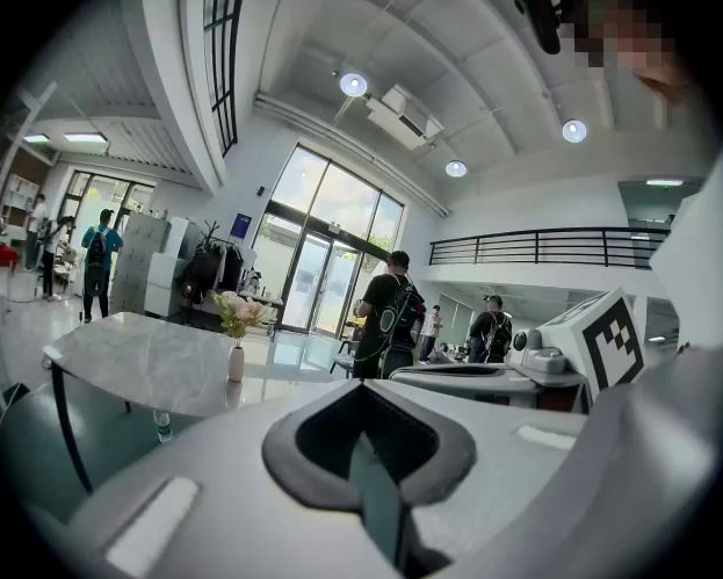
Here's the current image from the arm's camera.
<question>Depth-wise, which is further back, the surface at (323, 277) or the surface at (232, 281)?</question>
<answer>surface at (323, 277)</answer>
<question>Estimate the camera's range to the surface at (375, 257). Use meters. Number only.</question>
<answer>4.63</answer>
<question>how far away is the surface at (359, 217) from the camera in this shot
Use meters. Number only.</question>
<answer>4.41</answer>
